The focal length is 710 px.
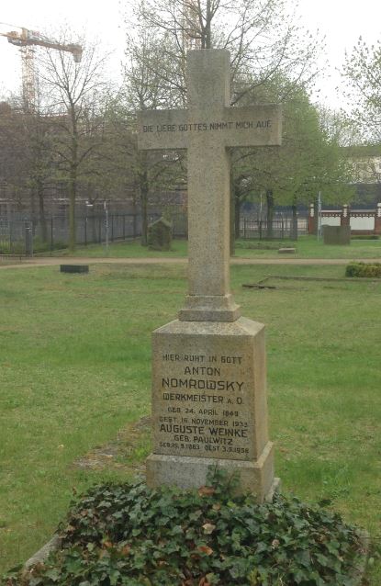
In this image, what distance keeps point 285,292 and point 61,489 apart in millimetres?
13684

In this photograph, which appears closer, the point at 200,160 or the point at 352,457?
the point at 200,160

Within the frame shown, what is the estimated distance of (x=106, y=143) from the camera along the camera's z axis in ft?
105

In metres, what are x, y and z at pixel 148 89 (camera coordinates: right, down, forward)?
(-1.81, -8.70, 30.38)

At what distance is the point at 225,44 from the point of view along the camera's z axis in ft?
82.3

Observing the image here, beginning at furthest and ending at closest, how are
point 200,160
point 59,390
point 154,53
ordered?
point 154,53 → point 59,390 → point 200,160

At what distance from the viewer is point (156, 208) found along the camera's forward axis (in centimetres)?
5191

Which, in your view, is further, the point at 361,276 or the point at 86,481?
the point at 361,276

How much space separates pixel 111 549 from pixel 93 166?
30759 mm

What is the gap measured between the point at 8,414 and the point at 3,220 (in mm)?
27285

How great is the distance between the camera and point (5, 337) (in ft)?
41.8

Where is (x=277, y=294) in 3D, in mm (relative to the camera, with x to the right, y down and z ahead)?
(2285, 36, 18594)

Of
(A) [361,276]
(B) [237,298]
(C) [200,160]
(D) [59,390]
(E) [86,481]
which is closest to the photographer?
(C) [200,160]

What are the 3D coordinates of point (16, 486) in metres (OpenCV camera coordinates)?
(-1.46, 1.62, 5.96)

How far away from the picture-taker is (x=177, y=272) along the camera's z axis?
2461cm

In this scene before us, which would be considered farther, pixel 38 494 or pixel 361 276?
pixel 361 276

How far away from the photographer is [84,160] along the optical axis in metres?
32.7

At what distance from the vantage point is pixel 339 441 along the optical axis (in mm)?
7066

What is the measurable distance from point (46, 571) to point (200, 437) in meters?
1.42

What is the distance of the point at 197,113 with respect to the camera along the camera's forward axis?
5047mm

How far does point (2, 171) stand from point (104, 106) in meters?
9.21

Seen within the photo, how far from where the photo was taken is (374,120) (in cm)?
2641

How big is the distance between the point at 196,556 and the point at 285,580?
53 cm
